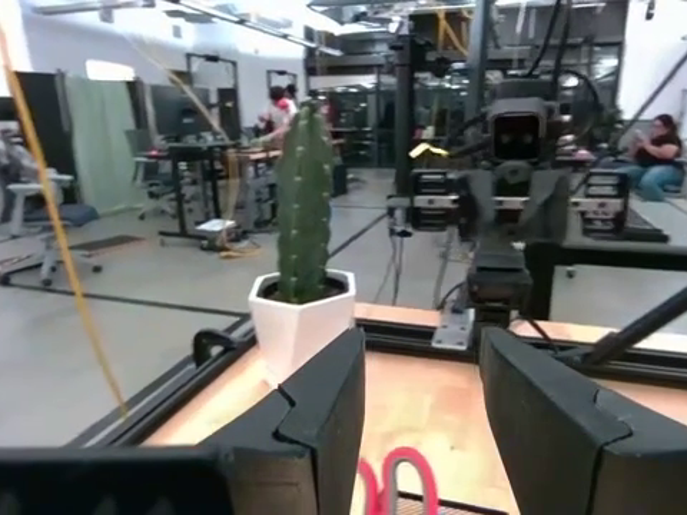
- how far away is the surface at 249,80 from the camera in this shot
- 5.74 metres.
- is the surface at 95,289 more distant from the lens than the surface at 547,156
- Yes.
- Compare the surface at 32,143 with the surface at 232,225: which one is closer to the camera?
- The surface at 32,143.
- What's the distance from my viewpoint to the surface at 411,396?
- 0.62 metres.
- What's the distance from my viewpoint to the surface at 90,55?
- 5.50 metres.
